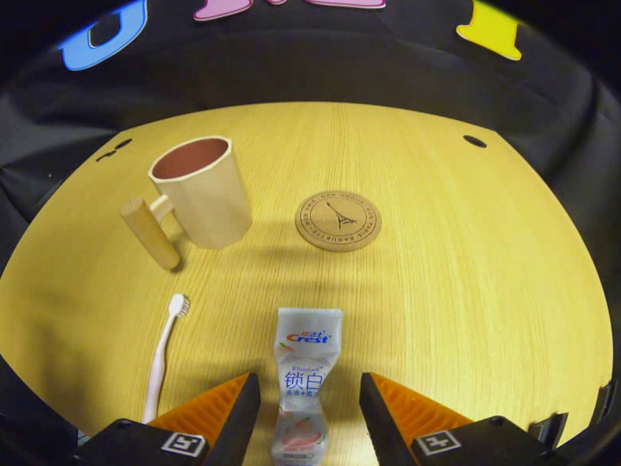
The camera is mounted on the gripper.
Question: the coaster how wide
(Unit: mm) Use a full sentence.
Answer: A gripper closing on the coaster needs an opening of about 88 mm.

Question: Camera-to-toothbrush range? (Unit: mm) Use a full sentence.
Answer: The distance from the camera to the toothbrush is 199 mm.

Question: Depth reading at the toothpaste? (Unit: mm) Use a full sentence.
Answer: The distance between the lens and the toothpaste is 150 mm.

Question: Which one is farther, camera-wise: the coaster or the cup? Use a full sentence.
Answer: Looking at the coaster and the cup, the one further back is the coaster.

Question: how far is the toothpaste at pixel 314,361 from the cup at pixel 195,174 in real life
(Unit: mm) Use a full sentence.
Answer: The distance separating the cup at pixel 195,174 and the toothpaste at pixel 314,361 is roughly 170 mm.

